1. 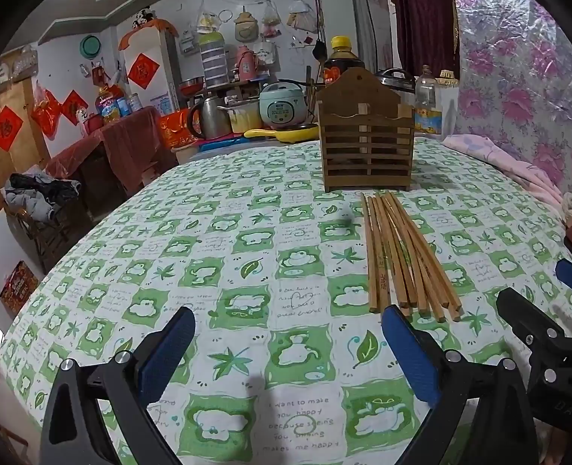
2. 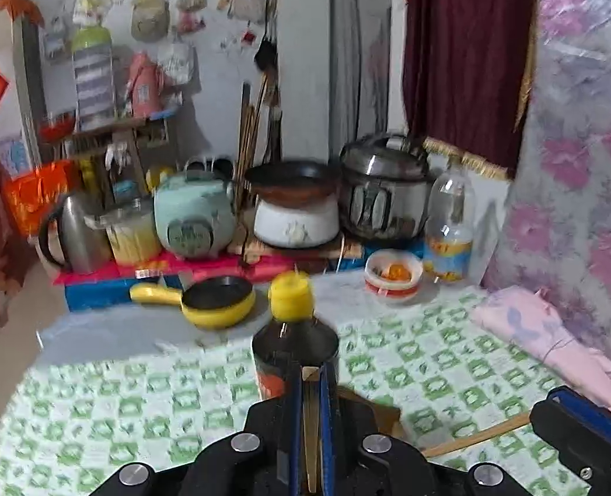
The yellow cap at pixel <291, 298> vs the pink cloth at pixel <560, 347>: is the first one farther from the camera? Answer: Nope.
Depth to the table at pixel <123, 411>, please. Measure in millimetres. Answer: 463mm.
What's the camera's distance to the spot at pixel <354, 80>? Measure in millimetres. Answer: 2039mm.
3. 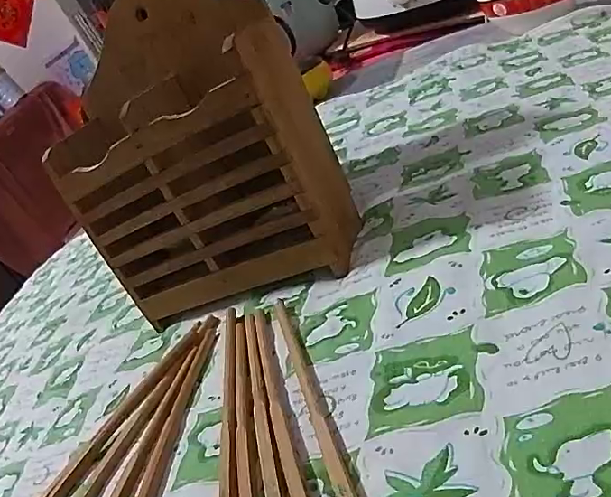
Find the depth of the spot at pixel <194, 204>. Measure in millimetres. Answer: 303mm.
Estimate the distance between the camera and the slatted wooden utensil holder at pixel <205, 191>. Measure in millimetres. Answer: 293mm.
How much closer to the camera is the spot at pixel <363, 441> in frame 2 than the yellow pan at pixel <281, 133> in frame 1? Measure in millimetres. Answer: 651mm.
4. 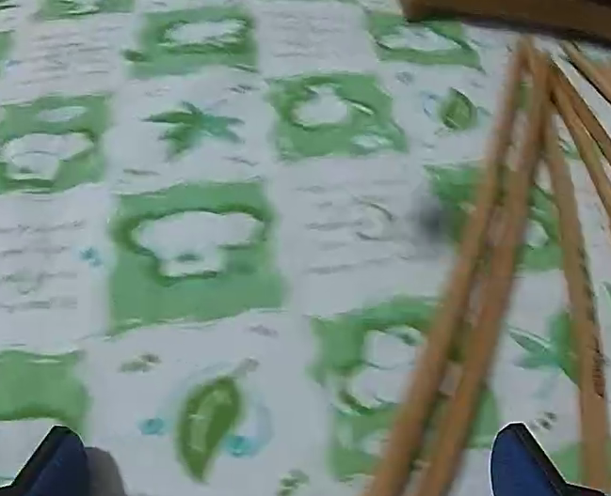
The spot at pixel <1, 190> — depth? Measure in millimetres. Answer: 155mm.
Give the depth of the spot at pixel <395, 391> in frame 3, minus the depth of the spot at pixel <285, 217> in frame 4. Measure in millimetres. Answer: 38mm.
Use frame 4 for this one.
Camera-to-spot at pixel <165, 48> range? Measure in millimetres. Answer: 203mm.
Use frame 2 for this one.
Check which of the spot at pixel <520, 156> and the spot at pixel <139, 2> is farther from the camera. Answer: The spot at pixel <139, 2>.
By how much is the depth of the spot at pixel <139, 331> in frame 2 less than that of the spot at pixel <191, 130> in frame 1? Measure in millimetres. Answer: 341mm.
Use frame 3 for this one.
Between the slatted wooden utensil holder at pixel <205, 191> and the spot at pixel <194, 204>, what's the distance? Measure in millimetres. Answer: 14mm.
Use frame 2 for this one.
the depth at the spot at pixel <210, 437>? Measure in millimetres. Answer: 426mm.
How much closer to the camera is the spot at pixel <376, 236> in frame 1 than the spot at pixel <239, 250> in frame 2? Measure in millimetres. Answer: 707mm.
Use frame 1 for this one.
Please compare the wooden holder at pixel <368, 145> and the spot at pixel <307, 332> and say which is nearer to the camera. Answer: The spot at pixel <307, 332>.
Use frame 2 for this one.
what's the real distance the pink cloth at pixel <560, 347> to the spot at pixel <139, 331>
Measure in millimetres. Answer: 793mm.
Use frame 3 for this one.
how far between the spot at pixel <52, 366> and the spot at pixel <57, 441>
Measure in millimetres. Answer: 117mm.
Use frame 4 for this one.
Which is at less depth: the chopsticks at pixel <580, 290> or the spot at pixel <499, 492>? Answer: The spot at pixel <499, 492>.
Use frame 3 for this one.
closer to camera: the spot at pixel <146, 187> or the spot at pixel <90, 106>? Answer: The spot at pixel <146, 187>.
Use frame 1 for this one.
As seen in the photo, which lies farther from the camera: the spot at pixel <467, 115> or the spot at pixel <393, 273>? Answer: The spot at pixel <467, 115>.
